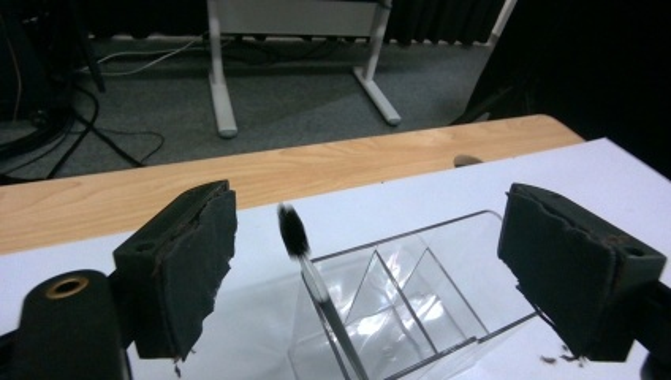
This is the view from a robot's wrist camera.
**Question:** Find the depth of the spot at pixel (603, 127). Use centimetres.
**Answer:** 113.7 cm

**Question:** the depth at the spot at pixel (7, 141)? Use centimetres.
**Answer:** 112.9 cm

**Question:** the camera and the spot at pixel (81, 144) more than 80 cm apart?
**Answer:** Yep

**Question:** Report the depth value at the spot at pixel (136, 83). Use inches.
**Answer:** 59.7 in

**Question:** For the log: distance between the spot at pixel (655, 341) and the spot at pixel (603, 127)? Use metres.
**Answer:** 1.383 m

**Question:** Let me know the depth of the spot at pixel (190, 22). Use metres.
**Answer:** 1.813 m

